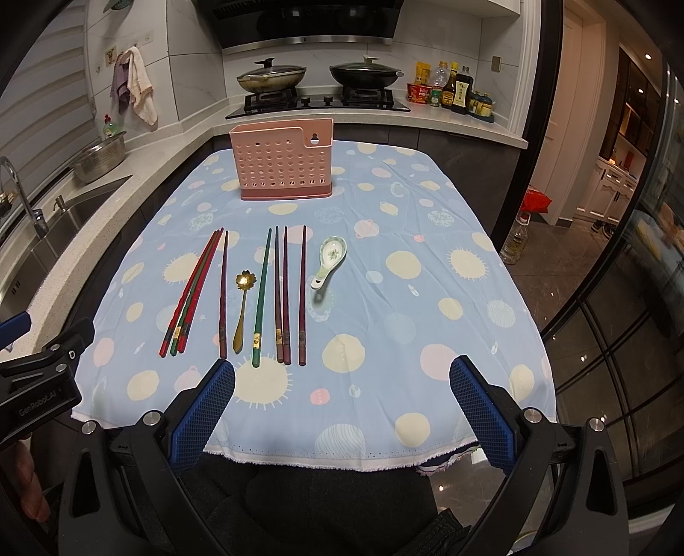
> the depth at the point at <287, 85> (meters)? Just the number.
0.886
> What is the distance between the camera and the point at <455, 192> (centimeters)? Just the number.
53.6
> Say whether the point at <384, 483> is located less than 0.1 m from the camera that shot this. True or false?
false
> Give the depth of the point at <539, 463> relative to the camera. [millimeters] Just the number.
43
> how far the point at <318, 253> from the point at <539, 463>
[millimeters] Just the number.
362
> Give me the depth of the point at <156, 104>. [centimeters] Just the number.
64.5
